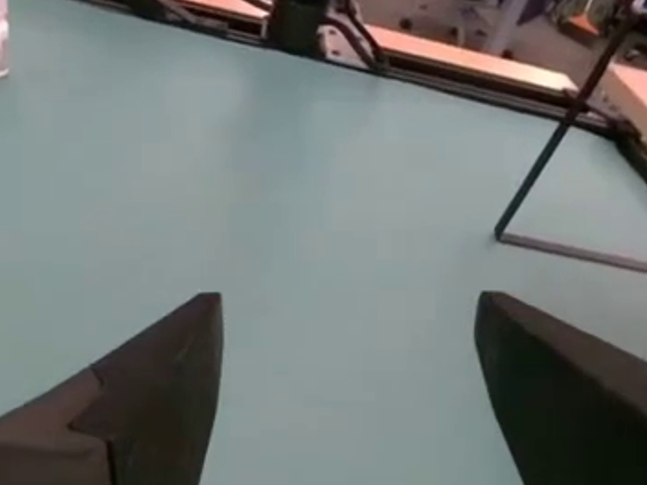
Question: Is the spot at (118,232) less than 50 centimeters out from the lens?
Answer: yep

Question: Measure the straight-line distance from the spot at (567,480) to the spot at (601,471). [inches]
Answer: 0.3 inches

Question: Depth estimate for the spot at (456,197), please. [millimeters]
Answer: 474 millimeters

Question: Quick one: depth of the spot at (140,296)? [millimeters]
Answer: 311 millimeters

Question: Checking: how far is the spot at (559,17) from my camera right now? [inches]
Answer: 146.6 inches

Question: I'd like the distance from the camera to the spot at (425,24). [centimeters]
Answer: 330.9 centimeters

